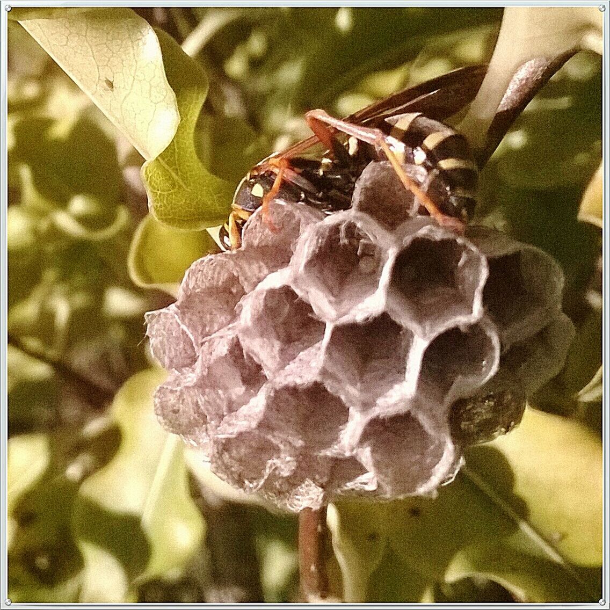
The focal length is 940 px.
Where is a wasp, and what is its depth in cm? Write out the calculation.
Pixel: (374, 142)
Edges: (233, 198), (456, 131)
Size in the image = sqrt((456 - 233)**2 + (198 - 131)**2) = 233 px
Physical size ~ 1.3 cm
Depth = focal length * physical size / size in the image = 940 * 1.3 / 233 = 5.2 cm
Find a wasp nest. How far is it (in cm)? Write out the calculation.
Pixel: (357, 349)
Edges: (158, 389), (558, 306)
Size in the image = sqrt((558 - 158)**2 + (389 - 306)**2) = 409 px
Physical size ~ 2.2 cm
Depth = focal length * physical size / size in the image = 940 * 2.2 / 409 = 5.1 cm
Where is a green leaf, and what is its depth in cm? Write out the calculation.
Pixel: (493, 522)
Edges: (342, 568), (601, 489)
Size in the image = sqrt((601 - 342)**2 + (568 - 489)**2) = 271 px
Physical size ~ 1.8 cm
Depth = focal length * physical size / size in the image = 940 * 1.8 / 271 = 6.2 cm
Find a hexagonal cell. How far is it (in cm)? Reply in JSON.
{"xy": [339, 264], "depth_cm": 4.9}
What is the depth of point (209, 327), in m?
0.052
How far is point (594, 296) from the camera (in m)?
0.060
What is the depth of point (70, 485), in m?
0.065
